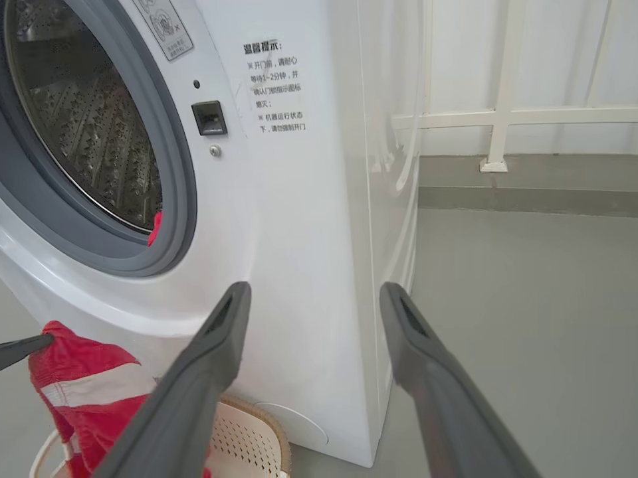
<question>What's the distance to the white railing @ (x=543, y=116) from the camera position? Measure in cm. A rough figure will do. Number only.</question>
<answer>84</answer>
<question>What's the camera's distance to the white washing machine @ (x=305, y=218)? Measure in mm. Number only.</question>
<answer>214</answer>
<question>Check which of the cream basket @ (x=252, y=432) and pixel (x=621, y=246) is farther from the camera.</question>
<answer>pixel (x=621, y=246)</answer>
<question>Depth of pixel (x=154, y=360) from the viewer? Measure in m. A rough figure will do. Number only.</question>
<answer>0.43</answer>
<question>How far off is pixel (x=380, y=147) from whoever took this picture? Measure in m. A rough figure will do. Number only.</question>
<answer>0.25</answer>
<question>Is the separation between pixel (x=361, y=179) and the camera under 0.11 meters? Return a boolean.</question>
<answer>false</answer>
